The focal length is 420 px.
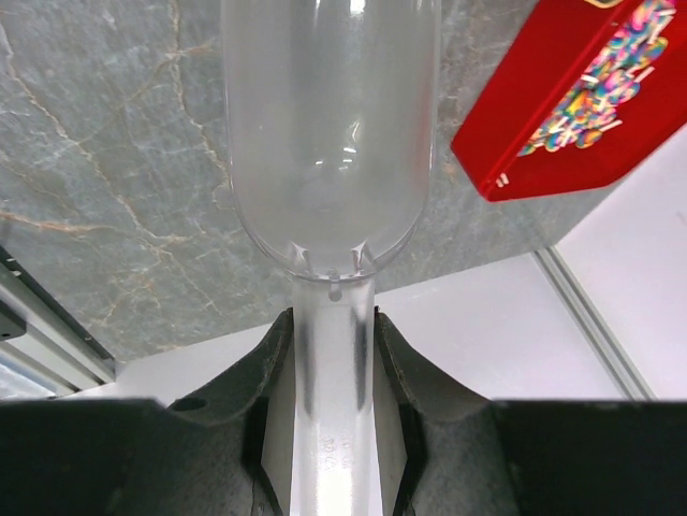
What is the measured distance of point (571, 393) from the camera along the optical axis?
0.646m

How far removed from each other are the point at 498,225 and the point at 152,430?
57.7 centimetres

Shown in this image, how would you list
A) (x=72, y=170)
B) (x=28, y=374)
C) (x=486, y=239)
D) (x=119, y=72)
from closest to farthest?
(x=119, y=72)
(x=72, y=170)
(x=28, y=374)
(x=486, y=239)

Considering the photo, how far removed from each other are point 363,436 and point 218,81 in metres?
0.206

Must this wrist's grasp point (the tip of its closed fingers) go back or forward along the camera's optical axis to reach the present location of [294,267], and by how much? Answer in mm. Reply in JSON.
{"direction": "back", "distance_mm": 25}

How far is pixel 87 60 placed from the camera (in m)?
0.204

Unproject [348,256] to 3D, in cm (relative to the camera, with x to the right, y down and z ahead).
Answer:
(0.2, -0.1, 12.4)

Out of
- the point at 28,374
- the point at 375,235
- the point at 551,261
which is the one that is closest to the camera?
the point at 375,235

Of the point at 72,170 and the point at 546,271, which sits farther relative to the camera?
the point at 546,271

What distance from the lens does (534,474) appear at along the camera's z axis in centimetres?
3.1

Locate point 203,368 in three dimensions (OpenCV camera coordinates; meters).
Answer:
(-0.183, 0.144, 0.554)

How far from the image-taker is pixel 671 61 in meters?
0.360

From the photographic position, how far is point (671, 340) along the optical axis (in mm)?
602

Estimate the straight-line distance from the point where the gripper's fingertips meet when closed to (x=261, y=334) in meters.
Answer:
0.451

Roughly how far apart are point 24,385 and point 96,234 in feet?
0.949

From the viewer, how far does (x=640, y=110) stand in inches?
15.32

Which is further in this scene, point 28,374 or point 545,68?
point 28,374

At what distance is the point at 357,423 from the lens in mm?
131

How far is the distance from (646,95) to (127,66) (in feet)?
1.406

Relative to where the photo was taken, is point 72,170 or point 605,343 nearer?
point 72,170

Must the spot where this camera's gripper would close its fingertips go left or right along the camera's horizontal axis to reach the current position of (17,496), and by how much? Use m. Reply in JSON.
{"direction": "left", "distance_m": 0.021}

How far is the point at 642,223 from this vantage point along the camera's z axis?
0.592 meters

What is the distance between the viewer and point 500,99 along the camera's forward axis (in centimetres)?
30.9

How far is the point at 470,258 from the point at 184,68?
0.509 m

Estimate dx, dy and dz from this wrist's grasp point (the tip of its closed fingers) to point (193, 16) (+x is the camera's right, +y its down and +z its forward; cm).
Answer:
(-7.1, -14.0, 5.5)

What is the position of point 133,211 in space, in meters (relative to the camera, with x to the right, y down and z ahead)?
(-0.151, -0.035, 0.304)

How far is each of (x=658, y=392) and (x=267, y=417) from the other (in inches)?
31.14
